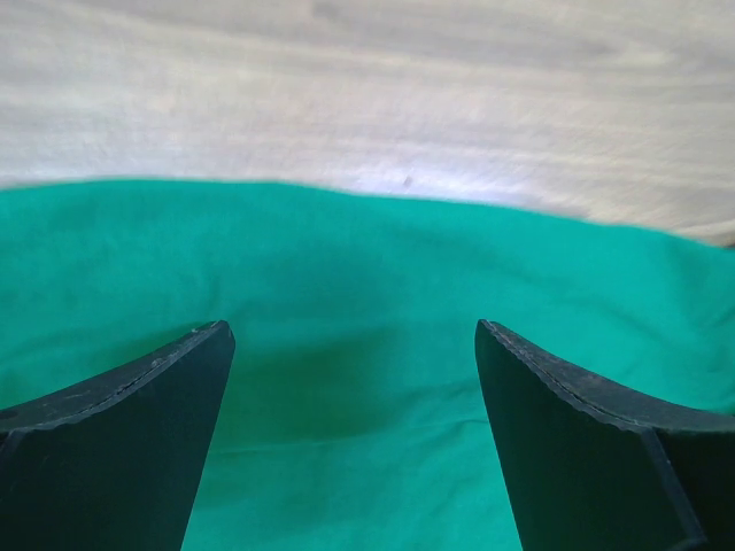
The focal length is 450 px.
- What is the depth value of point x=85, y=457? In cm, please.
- Close to 7.5 centimetres.
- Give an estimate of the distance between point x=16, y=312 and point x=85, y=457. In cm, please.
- Estimated: 10.0 centimetres.
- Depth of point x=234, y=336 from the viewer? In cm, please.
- Point x=234, y=336 sits about 16.3 centimetres away.
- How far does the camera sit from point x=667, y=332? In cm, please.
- Roughly 22.5 centimetres.
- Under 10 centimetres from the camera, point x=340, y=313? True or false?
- False
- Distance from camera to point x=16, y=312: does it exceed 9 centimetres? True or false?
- True
